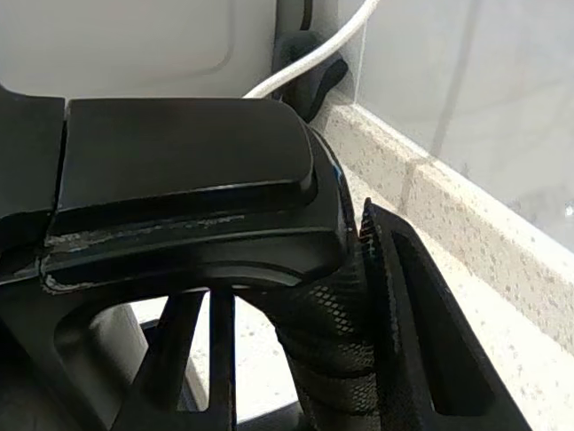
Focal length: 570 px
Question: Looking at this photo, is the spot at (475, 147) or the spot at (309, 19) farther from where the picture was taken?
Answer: The spot at (309, 19) is farther.

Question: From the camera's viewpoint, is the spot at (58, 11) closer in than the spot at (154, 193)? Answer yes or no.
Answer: no

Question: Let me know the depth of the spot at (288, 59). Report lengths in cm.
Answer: Depth: 48.4 centimeters.

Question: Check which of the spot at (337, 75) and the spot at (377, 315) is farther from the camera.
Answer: The spot at (337, 75), by depth.

